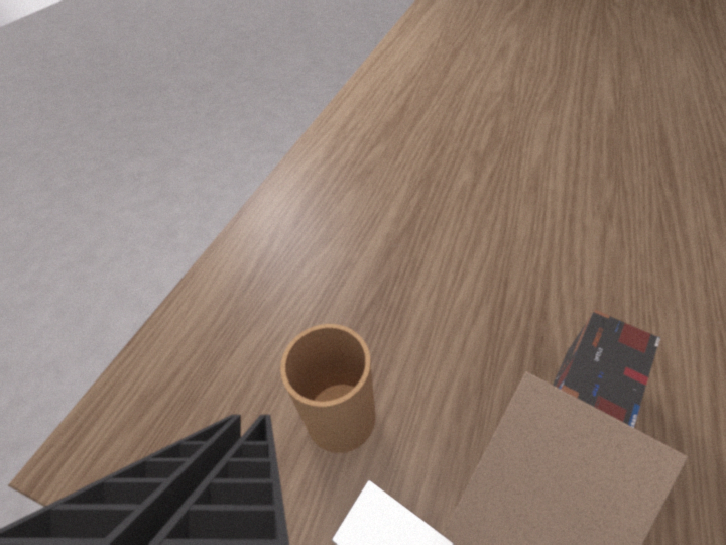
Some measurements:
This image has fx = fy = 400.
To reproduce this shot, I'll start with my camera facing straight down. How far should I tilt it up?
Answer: 40 degrees
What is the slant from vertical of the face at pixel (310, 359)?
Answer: 0 degrees
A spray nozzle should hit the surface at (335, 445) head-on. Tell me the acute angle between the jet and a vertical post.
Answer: 90 degrees
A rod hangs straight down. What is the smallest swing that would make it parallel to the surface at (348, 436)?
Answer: 0 degrees
